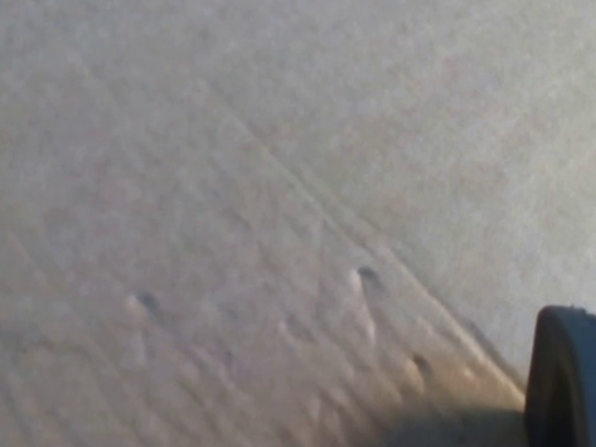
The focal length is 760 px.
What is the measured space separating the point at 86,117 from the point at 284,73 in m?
0.037

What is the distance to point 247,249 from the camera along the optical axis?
0.414 ft

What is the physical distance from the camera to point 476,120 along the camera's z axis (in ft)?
0.482

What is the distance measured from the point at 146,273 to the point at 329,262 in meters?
0.030

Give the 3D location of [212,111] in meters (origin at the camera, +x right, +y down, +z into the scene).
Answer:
(-0.016, -0.020, 0.139)

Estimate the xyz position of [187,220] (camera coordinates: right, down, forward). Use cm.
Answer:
(-1.8, 0.0, 12.7)

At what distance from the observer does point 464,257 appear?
131 mm

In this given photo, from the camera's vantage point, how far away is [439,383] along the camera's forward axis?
119 mm

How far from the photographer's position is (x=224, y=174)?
133mm

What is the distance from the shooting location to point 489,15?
162 millimetres

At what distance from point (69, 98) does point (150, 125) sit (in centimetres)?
1.5

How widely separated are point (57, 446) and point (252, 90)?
7.0 cm

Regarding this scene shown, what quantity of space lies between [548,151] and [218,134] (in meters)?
0.063

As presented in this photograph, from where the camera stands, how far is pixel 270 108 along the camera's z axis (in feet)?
0.464

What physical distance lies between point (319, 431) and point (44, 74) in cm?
8.0

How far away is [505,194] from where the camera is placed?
0.456ft

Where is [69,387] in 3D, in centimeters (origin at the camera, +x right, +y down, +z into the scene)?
(-3.3, 2.4, 11.2)

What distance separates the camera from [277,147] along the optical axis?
137 mm
